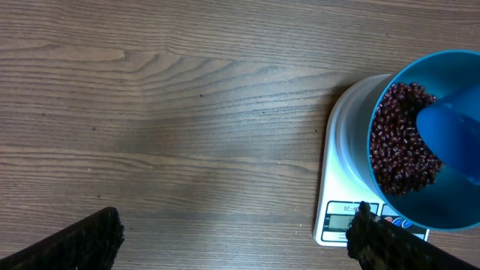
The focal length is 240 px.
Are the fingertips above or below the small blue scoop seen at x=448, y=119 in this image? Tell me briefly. In the image, the fingertips are below the small blue scoop seen at x=448, y=119.
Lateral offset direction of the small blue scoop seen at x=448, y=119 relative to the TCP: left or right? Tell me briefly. Right, judging by the image.
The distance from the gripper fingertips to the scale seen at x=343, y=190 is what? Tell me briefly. Distance is 24.7 centimetres.
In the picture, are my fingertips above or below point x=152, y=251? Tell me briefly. In the picture, the fingertips are above point x=152, y=251.
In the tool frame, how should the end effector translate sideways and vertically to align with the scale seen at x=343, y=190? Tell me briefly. Shift 12.9 centimetres right and 12.2 centimetres down.
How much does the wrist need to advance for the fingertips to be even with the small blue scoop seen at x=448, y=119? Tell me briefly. Something like 12.8 centimetres.
